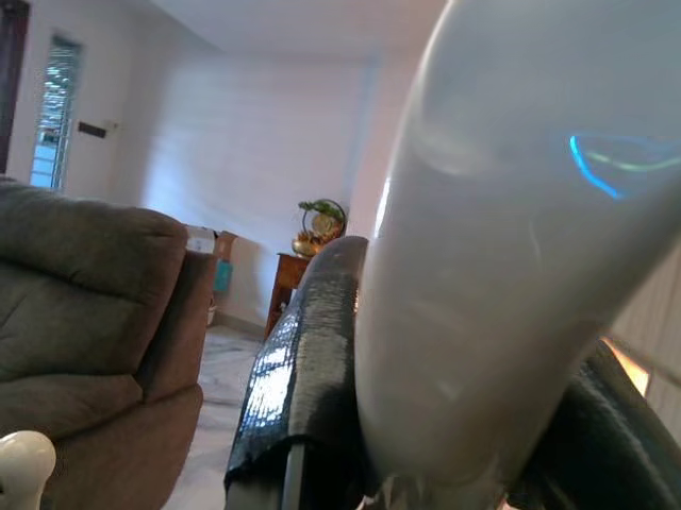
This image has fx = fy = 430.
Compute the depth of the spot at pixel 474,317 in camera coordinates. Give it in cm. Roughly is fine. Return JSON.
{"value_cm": 7}
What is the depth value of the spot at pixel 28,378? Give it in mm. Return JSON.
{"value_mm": 905}
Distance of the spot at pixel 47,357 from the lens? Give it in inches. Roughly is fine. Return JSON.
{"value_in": 37}
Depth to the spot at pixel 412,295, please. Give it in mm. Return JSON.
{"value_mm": 68}
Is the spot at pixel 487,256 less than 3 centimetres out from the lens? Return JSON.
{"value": false}
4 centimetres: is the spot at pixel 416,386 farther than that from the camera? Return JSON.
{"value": true}
